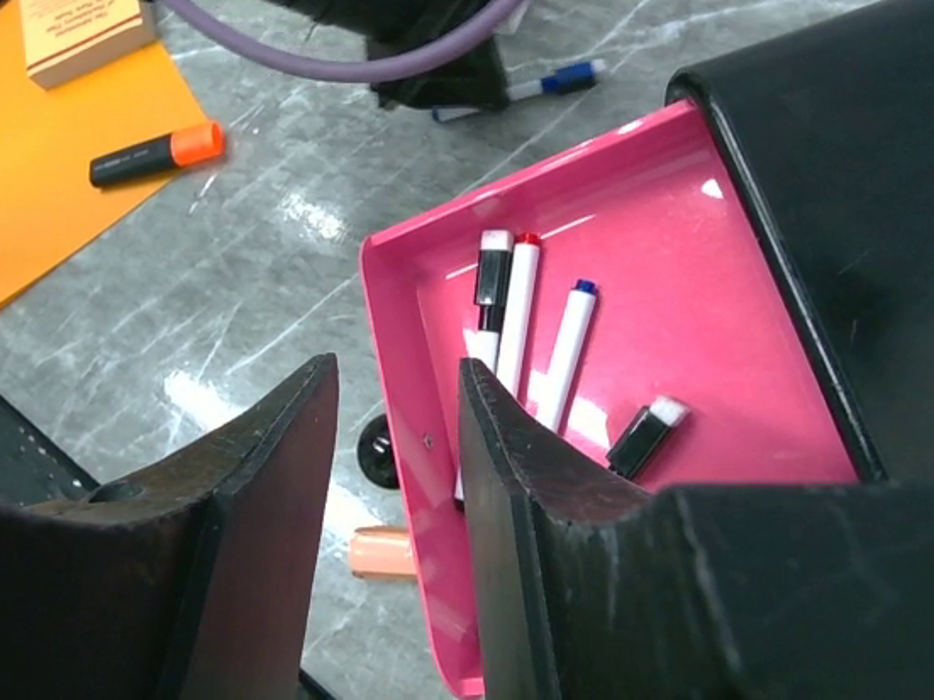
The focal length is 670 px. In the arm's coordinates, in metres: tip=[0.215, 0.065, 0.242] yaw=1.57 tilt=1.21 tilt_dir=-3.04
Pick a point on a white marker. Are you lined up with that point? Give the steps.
White marker: at (583, 294)
Where the gripper would land if it went straight down: (527, 453)
Error right in the picture ≈ 0.040 m
Error up in the picture ≈ 0.047 m
Picture right, in the arm's axes = (cos(yaw), sin(yaw)) = (cos(1.57), sin(1.57)) = (0.001, 1.000)
Picture up, in the arm's axes = (-sin(yaw), cos(yaw)) = (-1.000, 0.001)
Move = error right × picture right + error up × picture up = 0.040 × (0.001, 1.000) + 0.047 × (-1.000, 0.001) = (-0.047, 0.040) m
New position = tip + move = (0.215, 0.065) + (-0.047, 0.040) = (0.168, 0.105) m
Length of the move = √((-0.047)² + 0.040²) = 0.062 m
Lined up (within 0.02 m)? 0.062 ≥ 0.02, so no
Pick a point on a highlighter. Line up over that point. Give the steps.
Highlighter: at (189, 148)
Where the gripper would land if it went straight down: (527, 453)
Error right in the picture ≈ -0.223 m
Error up in the picture ≈ 0.210 m
Picture right, in the arm's axes = (cos(yaw), sin(yaw)) = (cos(1.57), sin(1.57)) = (0.001, 1.000)
Picture up, in the arm's axes = (-sin(yaw), cos(yaw)) = (-1.000, 0.001)
Move = error right × picture right + error up × picture up = -0.223 × (0.001, 1.000) + 0.210 × (-1.000, 0.001) = (-0.210, -0.223) m
New position = tip + move = (0.215, 0.065) + (-0.210, -0.223) = (0.005, -0.158) m
Length of the move = √((-0.210)² + (-0.223)²) = 0.306 m
Lined up before moving (within 0.02 m)? 0.306 ≥ 0.02, so no
